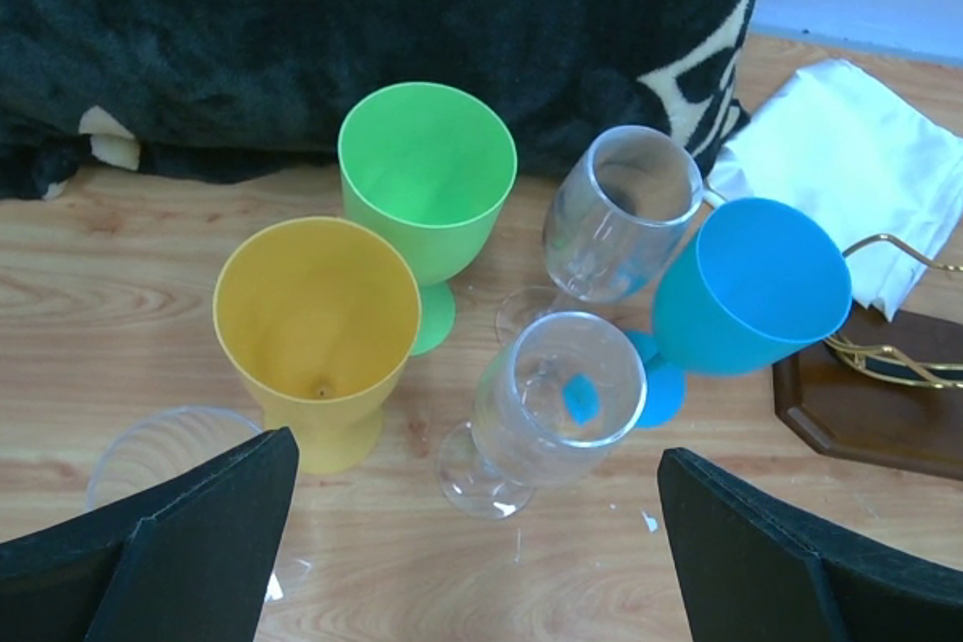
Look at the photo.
(1) If a box is put right beside the blue cup at (756,288) on its right-hand side in the picture, is it horizontally closer to the yellow cup at (316,298) than the blue cup at (756,288) is?
Solution: no
(2) If the blue cup at (756,288) started tipping sideways toward the green cup at (427,153), which side of the blue cup at (756,288), left or right as the camera sees it, would need a brace?
Solution: left
(3) Pushing it toward the image centre, which direction does the yellow cup at (316,298) go: right or left?
Solution: right
(4) Ranking the objects by how close they appear to the image's bottom edge, closest first, does the green cup at (427,153) rank above the blue cup at (756,288)?
Solution: no
(5) Suppose the picture is drawn on a screen starting at its top row. Which shows up first, the blue cup at (756,288) or the green cup at (427,153)?
Solution: the green cup
